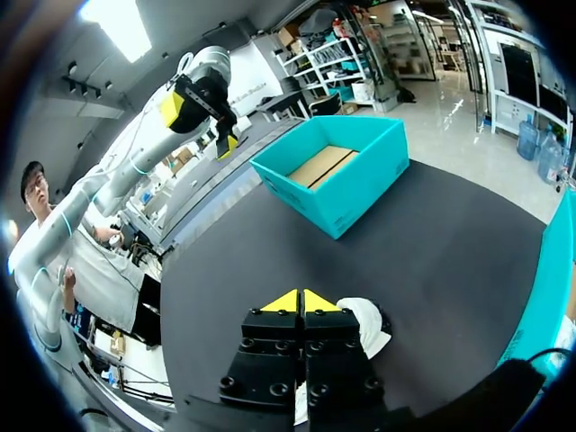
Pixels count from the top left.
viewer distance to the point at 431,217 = 12.8 in.
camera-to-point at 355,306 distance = 7.6 in.
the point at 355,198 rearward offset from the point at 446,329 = 7.3 in.
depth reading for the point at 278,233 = 19.8 in.
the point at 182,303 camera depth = 19.6 in.
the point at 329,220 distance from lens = 14.3 in.
